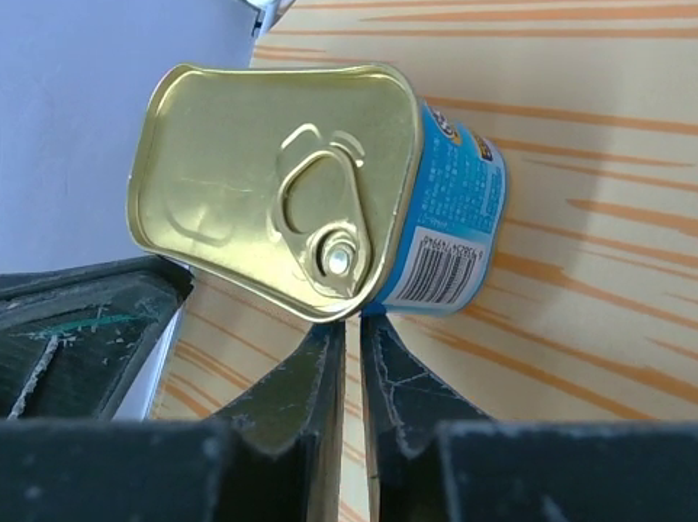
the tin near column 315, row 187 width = 5.7 centimetres.
